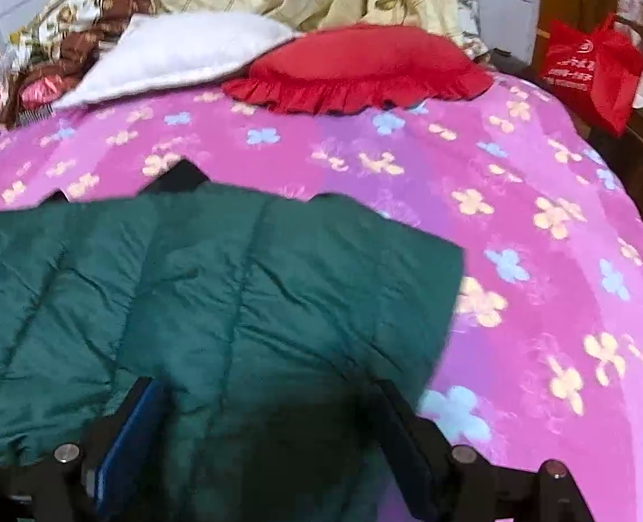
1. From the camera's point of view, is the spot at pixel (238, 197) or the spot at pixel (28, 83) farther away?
The spot at pixel (28, 83).
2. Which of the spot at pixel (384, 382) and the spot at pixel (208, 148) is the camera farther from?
The spot at pixel (208, 148).
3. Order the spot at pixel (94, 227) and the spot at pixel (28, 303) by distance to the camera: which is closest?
The spot at pixel (28, 303).
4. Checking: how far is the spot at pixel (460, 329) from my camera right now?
197 mm.
